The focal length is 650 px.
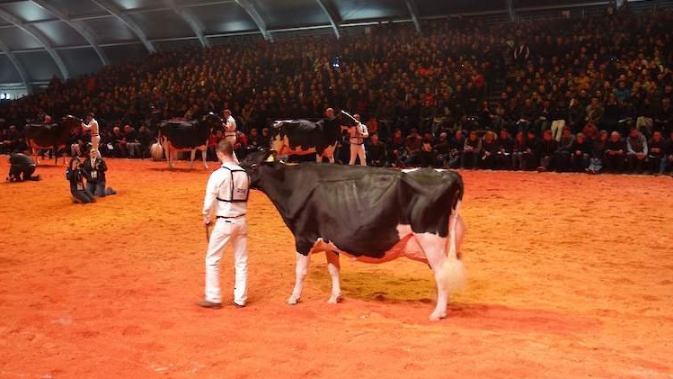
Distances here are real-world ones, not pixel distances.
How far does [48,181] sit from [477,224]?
13.1 m

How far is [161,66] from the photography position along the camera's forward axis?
36.1 meters

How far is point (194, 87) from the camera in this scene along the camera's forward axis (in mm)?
30479

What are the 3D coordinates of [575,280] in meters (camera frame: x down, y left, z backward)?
(1.09, -2.87, -7.96)

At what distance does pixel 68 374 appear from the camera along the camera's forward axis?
5198mm

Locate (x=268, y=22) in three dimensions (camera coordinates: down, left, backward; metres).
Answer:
(-9.00, 3.71, -35.00)

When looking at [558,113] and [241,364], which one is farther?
[558,113]

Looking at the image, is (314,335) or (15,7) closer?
(314,335)

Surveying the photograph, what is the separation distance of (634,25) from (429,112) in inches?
302

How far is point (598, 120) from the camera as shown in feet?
65.7

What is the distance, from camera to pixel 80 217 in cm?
1293

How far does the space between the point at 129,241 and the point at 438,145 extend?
1322 centimetres

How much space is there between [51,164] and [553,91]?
18152 mm

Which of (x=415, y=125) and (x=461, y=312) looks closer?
(x=461, y=312)

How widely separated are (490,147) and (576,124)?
2.64m

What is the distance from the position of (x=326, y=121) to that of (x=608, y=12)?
1225cm

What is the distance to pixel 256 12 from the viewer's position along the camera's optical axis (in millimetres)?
34099

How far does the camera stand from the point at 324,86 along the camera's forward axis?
26.2 meters

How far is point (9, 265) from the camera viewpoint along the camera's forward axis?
29.6 ft

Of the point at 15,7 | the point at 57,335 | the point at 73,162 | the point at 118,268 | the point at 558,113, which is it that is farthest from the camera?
the point at 15,7

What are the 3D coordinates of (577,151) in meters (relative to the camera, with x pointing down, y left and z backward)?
(-1.12, -7.14, -19.63)

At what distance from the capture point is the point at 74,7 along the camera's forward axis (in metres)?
37.3

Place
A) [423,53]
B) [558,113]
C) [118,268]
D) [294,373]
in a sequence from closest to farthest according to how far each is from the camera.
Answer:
[294,373] → [118,268] → [558,113] → [423,53]
